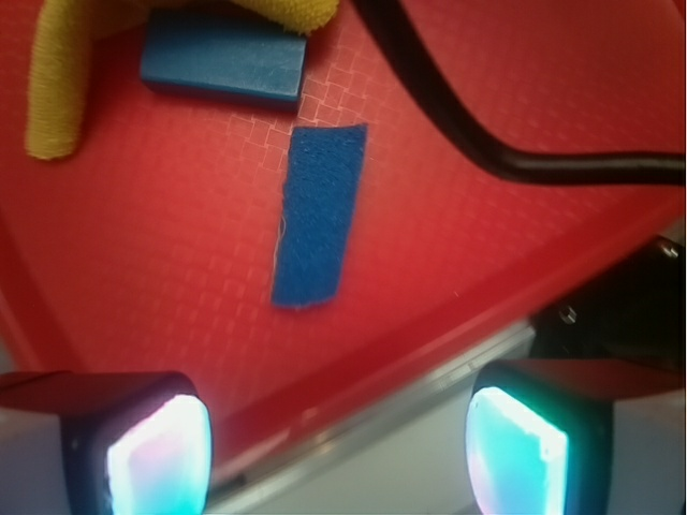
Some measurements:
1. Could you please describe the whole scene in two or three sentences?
A red, textured tray-like surface holds a flat strip of blue fuzzy material, a blue rectangular block and part of a yellow fabric item. A black cable curves in from the top towards the right edge. Two gripper fingers with brightly glowing, bluish-white tips are visible at the bottom corners.
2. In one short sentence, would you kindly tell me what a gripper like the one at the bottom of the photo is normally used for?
It is normally used for grasping and holding objects.
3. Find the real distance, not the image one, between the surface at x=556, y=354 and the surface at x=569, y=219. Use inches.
2.7
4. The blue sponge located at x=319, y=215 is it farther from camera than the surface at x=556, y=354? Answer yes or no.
no
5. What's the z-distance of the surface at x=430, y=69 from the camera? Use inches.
6.3
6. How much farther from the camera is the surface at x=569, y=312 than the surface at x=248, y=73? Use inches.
0.8
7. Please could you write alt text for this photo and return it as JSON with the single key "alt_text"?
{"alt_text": "Close-up view from a gripper of a red textured surface with a blue fabric strip, a blue block, a yellow cloth item and a black cable."}
